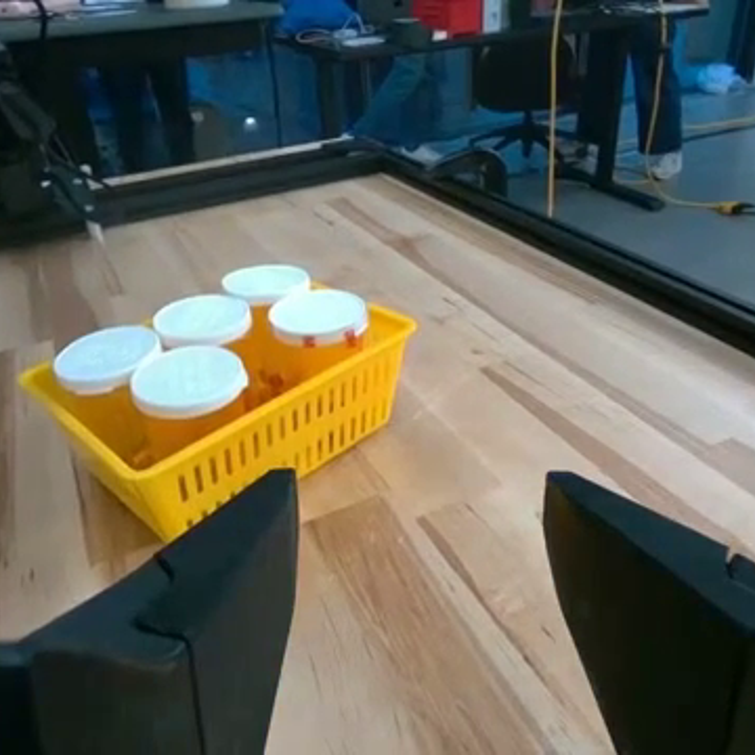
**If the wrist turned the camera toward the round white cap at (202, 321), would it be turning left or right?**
left

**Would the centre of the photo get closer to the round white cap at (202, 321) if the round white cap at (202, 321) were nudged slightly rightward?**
yes

